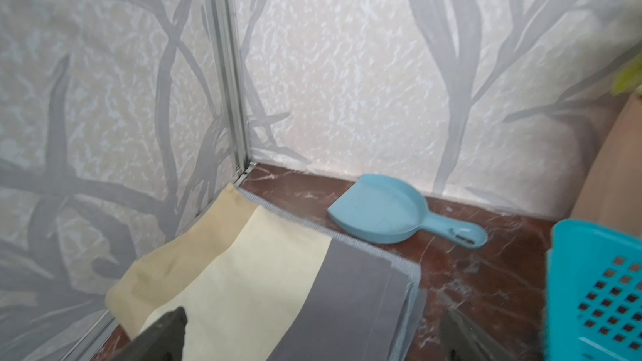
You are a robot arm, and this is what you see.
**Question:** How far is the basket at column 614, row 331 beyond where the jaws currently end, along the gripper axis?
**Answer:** That'd be 9.3 centimetres.

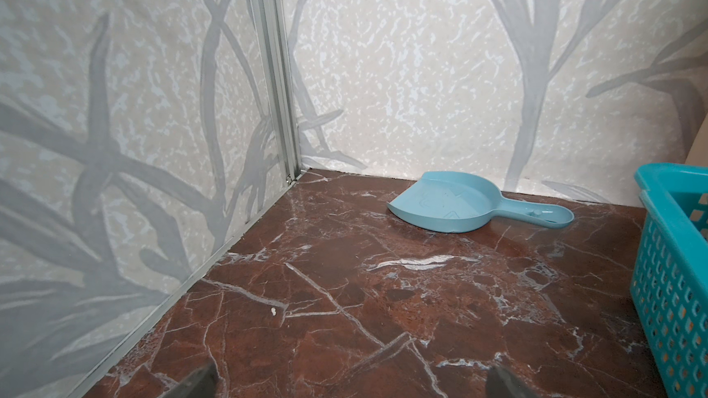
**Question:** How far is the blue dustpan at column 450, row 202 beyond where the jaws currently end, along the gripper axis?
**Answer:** That'd be 29.4 centimetres.

